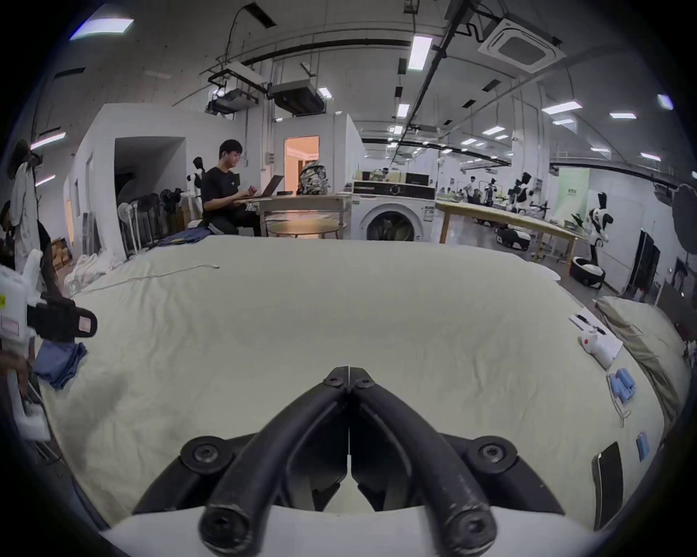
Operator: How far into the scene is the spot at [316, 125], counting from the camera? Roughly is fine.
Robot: Close to 504 cm.
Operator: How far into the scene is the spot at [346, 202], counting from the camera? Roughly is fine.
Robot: Close to 148 cm.
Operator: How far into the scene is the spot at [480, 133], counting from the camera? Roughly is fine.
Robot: Close to 561 cm.
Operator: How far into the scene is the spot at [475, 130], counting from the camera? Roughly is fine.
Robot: Close to 564 cm.
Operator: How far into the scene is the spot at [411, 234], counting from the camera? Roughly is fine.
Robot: Close to 143 cm.
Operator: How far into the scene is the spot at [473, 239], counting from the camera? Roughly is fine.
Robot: Close to 401 cm.
